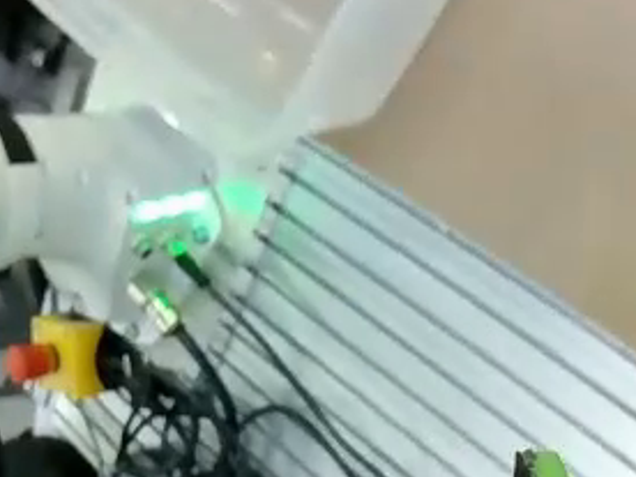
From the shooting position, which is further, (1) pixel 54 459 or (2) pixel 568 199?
(1) pixel 54 459

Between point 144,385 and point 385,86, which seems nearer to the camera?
point 385,86

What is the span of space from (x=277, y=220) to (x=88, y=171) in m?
0.153

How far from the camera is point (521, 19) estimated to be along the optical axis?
384 millimetres

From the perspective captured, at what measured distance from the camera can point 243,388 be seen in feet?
2.284

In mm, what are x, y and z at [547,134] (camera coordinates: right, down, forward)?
(108, -49, 383)

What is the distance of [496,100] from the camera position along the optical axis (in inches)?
15.64

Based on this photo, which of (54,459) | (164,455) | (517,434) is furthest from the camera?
(54,459)

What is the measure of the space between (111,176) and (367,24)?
339 mm

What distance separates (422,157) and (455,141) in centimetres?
2.0

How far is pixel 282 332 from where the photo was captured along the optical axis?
67.1 cm

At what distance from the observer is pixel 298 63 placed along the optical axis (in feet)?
1.523

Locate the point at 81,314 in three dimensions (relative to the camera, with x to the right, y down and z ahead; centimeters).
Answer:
(-22.3, 7.1, 77.1)

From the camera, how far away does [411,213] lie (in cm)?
59.6

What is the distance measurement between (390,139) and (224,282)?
297mm

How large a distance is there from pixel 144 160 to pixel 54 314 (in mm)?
236

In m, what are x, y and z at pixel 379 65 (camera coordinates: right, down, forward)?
(0.030, -0.084, 0.400)

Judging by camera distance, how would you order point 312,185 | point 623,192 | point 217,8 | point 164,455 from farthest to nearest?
point 164,455 → point 312,185 → point 217,8 → point 623,192

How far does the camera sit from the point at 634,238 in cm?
36.2

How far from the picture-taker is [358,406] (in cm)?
63.6

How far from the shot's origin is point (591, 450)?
528mm

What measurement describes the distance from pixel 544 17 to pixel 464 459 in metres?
0.337

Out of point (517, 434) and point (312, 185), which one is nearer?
point (517, 434)
